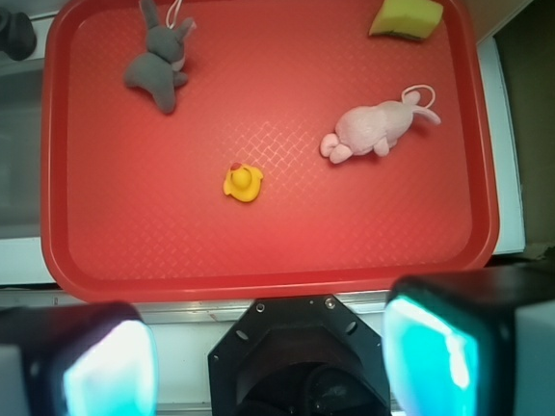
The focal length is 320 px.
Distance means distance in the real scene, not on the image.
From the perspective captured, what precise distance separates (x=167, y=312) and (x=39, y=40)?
11.82 inches

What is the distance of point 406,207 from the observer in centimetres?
29.1

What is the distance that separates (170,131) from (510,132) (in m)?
0.341

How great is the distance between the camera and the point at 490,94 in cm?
31.8

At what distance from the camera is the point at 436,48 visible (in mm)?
304

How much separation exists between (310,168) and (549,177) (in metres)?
0.229

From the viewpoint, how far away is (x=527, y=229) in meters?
0.313

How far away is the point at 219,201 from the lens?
0.285 m

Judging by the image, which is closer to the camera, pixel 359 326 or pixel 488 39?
pixel 359 326

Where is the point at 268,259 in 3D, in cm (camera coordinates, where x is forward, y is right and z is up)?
(28.3, -0.8, -4.6)

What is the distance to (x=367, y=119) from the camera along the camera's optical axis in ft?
0.854

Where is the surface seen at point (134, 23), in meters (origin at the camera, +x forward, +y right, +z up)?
(0.297, -0.140, 0.181)

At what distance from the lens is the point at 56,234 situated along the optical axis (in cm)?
26.8

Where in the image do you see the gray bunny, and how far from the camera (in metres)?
[158, 61], 0.260 metres

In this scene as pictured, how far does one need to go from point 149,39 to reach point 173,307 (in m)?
0.230

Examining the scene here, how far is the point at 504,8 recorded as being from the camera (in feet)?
0.854

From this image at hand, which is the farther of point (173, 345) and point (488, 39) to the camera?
point (488, 39)
